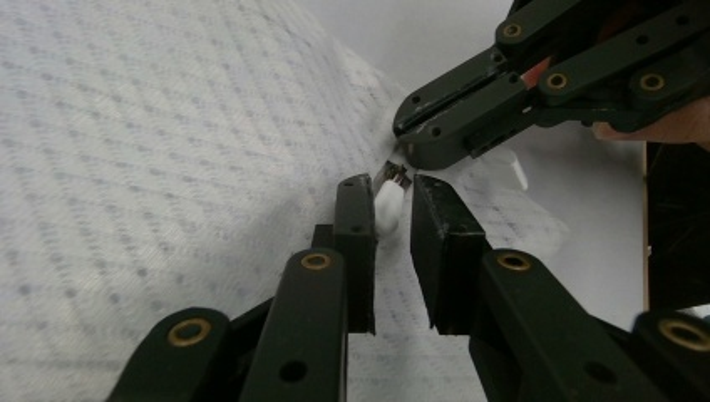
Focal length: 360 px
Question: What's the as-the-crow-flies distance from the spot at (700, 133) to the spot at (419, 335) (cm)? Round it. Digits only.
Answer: 11

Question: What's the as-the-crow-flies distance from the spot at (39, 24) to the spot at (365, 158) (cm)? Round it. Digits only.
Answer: 9

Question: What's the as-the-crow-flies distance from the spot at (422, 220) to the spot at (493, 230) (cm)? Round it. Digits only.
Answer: 6

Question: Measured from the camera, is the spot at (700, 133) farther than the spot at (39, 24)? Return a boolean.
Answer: True

